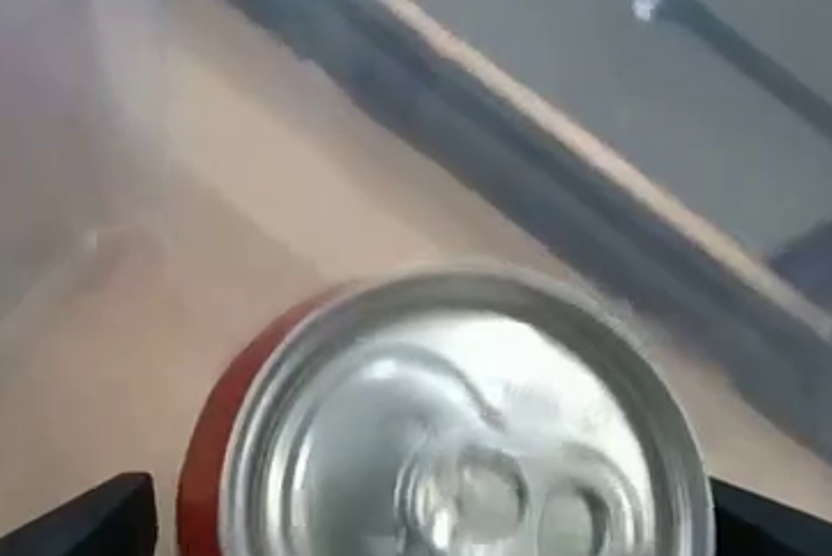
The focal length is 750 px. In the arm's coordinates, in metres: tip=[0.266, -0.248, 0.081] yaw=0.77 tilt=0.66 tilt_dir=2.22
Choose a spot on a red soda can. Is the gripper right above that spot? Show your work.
Red soda can: pixel (459, 515)
Going straight down, the gripper lands at: (421, 513)
Error right in the picture ~ -0.003 m
Error up in the picture ~ -0.004 m
Picture right, in the arm's axes = (cos(yaw), sin(yaw)) = (cos(0.77), sin(0.77)) = (0.718, 0.696)
Picture up, in the arm's axes = (-sin(yaw), cos(yaw)) = (-0.696, 0.718)
Move = error right * picture right + error up * picture up = -0.003 * (0.718, 0.696) + (-0.004) * (-0.696, 0.718) = (0.001, -0.005) m
Goal = tip + move = (0.266, -0.248) + (0.001, -0.005) = (0.267, -0.253) m
Distance to move = sqrt(0.001**2 + (-0.005)**2) = 0.005 m
Lined up (within 0.02 m)? 0.005 < 0.02, so yes
